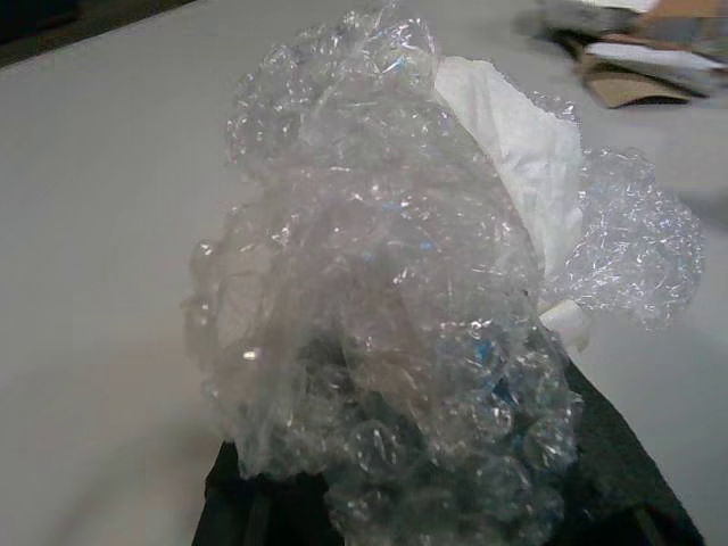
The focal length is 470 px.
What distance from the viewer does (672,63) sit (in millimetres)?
346

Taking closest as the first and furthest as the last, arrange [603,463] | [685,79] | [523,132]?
1. [603,463]
2. [523,132]
3. [685,79]

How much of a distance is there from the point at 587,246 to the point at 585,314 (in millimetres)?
15

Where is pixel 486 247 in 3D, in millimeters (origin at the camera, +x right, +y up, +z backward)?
(18, 4, -71)

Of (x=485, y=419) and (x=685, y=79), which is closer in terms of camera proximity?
(x=485, y=419)

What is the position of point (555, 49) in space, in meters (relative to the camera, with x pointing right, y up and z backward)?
(0.171, 0.207, -0.429)

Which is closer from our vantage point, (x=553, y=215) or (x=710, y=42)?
(x=553, y=215)

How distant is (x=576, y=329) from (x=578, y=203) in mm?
29

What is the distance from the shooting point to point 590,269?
9.6cm

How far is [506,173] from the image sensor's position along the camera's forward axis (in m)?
0.083

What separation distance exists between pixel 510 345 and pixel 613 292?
4.4cm

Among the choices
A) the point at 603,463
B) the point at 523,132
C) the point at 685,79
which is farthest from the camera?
the point at 685,79

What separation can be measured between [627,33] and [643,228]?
1.281 ft

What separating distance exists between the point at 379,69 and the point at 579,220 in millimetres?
50

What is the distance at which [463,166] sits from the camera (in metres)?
0.078

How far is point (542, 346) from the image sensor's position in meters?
0.068

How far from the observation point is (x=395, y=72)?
0.283 ft

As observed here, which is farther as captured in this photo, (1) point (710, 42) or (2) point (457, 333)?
(1) point (710, 42)

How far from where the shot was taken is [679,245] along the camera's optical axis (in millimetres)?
105

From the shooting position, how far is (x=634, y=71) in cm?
36.8

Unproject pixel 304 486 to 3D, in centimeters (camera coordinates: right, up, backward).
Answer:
(-0.9, -3.0, -6.4)

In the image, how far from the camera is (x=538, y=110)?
0.301 ft
